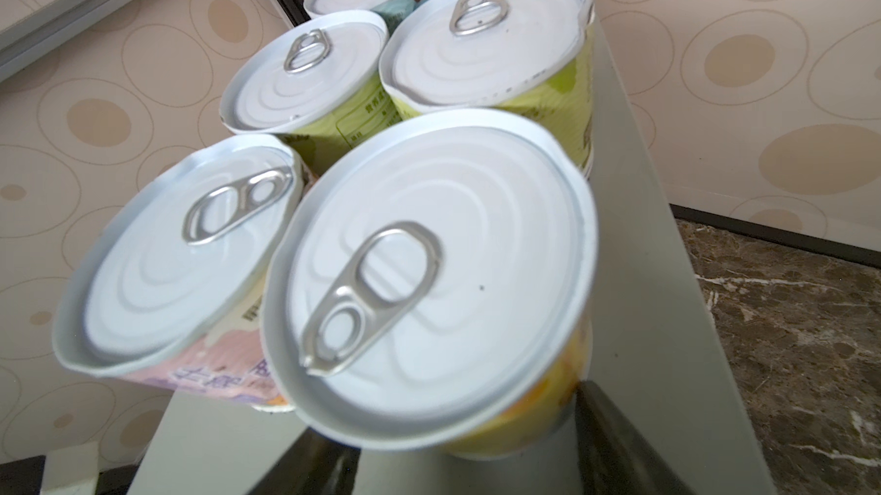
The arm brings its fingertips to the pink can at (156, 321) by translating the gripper 7.8 centimeters to the left, 2.7 centimeters up and 0.2 centimeters forward.
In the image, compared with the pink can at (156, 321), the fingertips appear lower.
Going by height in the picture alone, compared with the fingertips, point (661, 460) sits lower.
